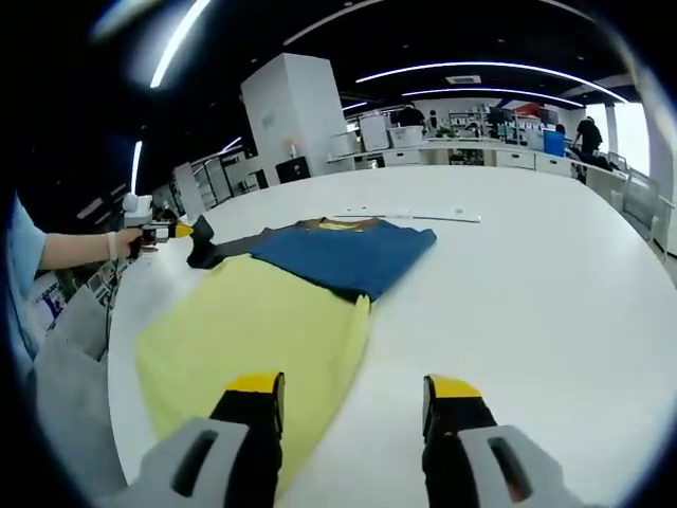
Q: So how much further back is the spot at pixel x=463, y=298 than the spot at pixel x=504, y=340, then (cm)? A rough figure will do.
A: approx. 5 centimeters
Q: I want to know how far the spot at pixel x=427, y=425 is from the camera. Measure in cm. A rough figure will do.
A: approx. 7 centimeters
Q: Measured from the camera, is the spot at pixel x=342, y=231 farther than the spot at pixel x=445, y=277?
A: yep
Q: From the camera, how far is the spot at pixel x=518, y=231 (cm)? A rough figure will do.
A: approx. 26 centimeters
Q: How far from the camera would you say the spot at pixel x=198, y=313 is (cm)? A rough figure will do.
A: approx. 26 centimeters
